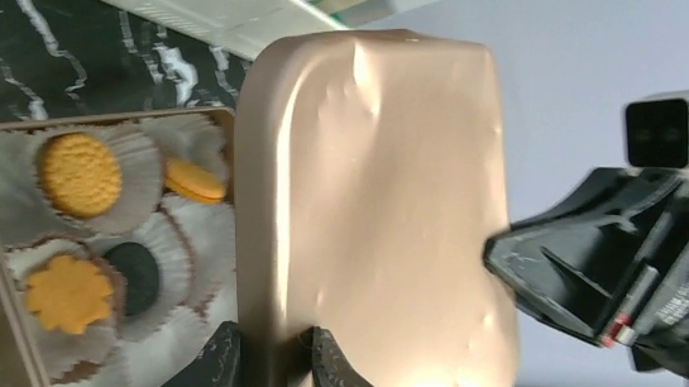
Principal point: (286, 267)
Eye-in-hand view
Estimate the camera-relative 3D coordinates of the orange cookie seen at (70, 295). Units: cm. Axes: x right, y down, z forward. (-11.8, 1.5, 26.8)
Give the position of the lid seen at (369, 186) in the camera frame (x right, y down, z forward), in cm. (2.7, -2.6, 15.9)
